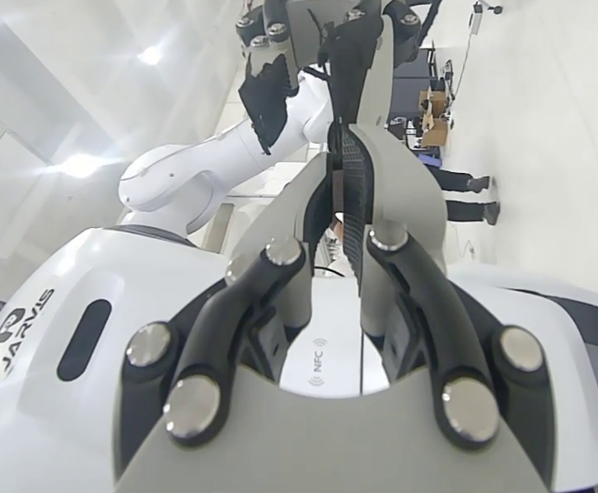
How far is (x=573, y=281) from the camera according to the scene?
169.3 cm

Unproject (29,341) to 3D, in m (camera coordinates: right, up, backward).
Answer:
(-0.243, -0.076, -0.401)

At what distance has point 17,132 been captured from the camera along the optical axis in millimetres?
3818

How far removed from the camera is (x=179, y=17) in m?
4.900

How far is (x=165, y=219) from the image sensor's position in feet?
1.779

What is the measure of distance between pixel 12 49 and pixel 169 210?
14.319 feet

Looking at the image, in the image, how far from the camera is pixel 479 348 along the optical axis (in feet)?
0.238

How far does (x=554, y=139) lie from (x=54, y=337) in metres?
2.143

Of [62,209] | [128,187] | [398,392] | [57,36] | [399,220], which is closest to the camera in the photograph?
[398,392]

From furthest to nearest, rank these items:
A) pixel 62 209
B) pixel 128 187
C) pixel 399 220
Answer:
pixel 62 209
pixel 128 187
pixel 399 220

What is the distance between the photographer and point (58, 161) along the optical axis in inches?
166.64

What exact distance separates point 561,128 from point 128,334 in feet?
6.739

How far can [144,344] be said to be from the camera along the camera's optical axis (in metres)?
0.081

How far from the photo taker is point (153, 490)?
0.064 meters

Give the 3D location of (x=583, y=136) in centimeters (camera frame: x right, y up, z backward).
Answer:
(129.0, 48.6, -146.0)

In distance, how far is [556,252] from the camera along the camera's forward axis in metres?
1.829

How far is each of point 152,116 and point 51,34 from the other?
150.6 cm

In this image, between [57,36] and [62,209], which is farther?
[62,209]

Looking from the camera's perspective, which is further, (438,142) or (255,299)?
(438,142)

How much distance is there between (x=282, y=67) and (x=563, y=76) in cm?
208.7

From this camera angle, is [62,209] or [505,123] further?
[62,209]

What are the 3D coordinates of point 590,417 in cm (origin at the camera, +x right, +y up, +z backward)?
(23.1, -12.9, -31.3)

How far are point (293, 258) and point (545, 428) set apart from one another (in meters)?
0.055
